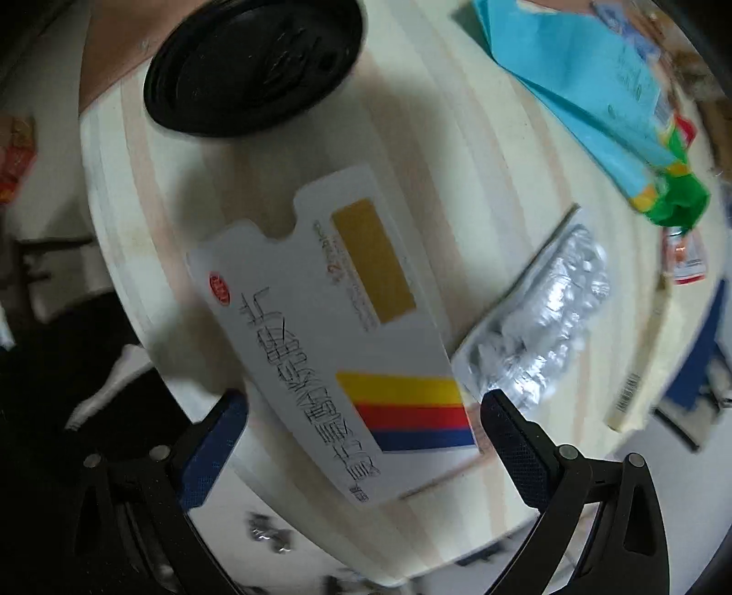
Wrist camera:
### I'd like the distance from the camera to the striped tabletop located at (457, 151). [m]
0.107 meters

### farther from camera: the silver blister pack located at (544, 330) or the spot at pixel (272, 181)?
the silver blister pack located at (544, 330)

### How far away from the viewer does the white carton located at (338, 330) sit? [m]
0.123 meters

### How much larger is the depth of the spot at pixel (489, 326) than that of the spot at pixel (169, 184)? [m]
0.034 meters

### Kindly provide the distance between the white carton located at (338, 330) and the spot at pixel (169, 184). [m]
0.104 meters

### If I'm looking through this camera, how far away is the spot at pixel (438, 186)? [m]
0.110 meters

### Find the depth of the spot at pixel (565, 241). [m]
0.124 meters

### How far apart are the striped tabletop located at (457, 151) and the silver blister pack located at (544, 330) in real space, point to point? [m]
0.105 meters

